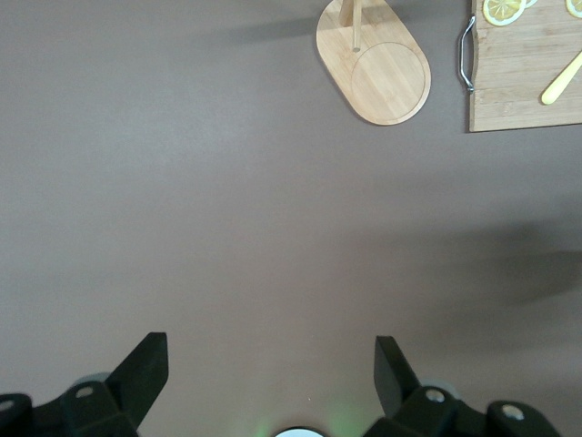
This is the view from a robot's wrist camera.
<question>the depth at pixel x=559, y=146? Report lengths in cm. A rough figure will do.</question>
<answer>59cm</answer>
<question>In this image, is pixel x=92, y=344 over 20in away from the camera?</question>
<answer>yes</answer>
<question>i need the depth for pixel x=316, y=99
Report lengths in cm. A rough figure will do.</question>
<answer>58cm</answer>
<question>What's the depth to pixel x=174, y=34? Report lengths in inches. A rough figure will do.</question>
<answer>22in</answer>
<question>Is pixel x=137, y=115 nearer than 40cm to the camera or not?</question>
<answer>no</answer>
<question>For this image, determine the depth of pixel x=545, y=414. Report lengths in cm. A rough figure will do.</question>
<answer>69cm</answer>
